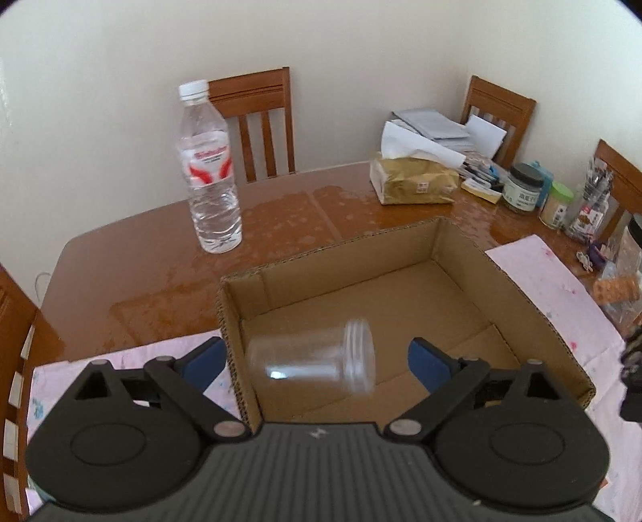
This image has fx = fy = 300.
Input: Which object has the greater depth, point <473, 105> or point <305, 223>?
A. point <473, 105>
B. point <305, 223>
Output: A. point <473, 105>
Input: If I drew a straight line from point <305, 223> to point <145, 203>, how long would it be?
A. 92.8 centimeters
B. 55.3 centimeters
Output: A. 92.8 centimeters
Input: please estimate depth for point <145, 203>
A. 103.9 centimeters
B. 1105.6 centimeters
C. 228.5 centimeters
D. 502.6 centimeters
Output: A. 103.9 centimeters
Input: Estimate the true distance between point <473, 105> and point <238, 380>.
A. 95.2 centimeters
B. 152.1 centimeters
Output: B. 152.1 centimeters
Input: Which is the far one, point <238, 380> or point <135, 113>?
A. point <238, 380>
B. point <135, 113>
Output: B. point <135, 113>
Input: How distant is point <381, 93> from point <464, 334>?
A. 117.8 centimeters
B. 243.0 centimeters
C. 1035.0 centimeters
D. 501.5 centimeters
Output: A. 117.8 centimeters
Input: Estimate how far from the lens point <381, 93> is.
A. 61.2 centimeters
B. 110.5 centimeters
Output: B. 110.5 centimeters
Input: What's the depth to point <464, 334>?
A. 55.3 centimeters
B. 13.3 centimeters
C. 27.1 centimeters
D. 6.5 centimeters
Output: C. 27.1 centimeters
